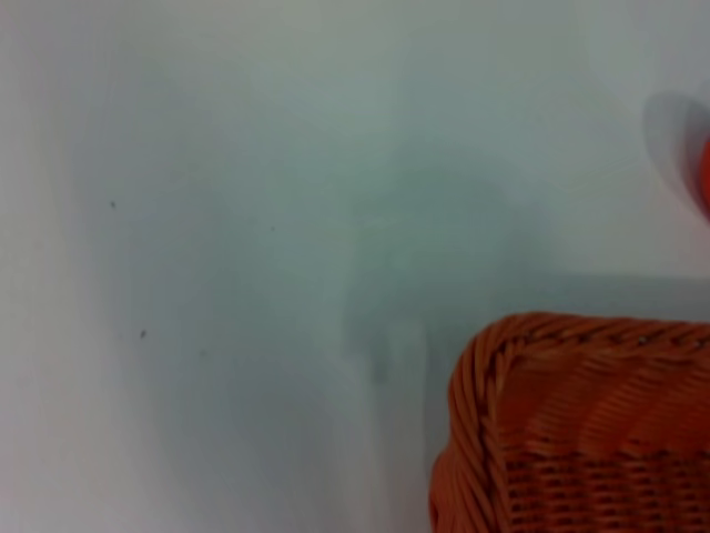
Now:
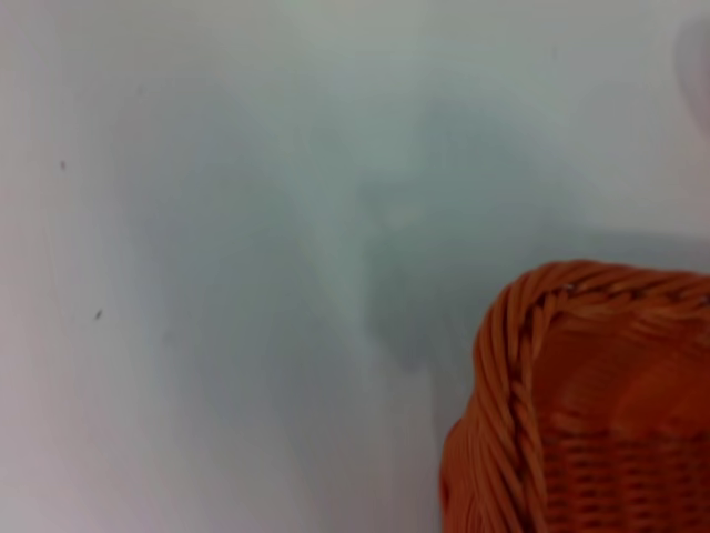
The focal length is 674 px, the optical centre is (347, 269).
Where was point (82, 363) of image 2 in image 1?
[131, 379]
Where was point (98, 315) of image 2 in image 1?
[143, 334]
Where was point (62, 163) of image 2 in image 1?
[116, 204]
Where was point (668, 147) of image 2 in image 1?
[639, 204]
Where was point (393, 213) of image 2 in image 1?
[401, 255]
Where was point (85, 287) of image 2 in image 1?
[135, 312]
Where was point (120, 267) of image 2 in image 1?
[165, 295]
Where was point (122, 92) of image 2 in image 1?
[168, 144]
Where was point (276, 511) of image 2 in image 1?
[299, 515]
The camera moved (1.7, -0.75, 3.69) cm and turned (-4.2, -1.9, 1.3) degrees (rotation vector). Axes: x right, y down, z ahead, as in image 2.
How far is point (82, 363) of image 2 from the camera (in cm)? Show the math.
Same point in image 1: (131, 379)
Lens distortion: small
Without the rotation = (131, 379) rotated by (4.2, 1.9, -1.3) degrees = (159, 332)
Parallax in x = 159 - 82 = 77 px
Pixels from centre = 159 - 347 = -188 px
Depth = (focal length × move right - pixels from centre × move ahead) / parallax = (674 × 1.7 - (-188) × 3.69) / 77 = (1145.8 - (-693.72)) / 77 = 1839.52 / 77 = 23.9 cm
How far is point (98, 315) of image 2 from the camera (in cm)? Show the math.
Same point in image 1: (143, 334)
Lens distortion: small
Without the rotation = (143, 334) rotated by (4.2, 1.9, -1.3) degrees = (169, 288)
Parallax in x = 169 - 98 = 71 px
Pixels from centre = 169 - 347 = -178 px
Depth = (focal length × move right - pixels from centre × move ahead) / parallax = (674 × 1.7 - (-178) × 3.69) / 71 = (1145.8 - (-656.82)) / 71 = 1802.62 / 71 = 25.4 cm
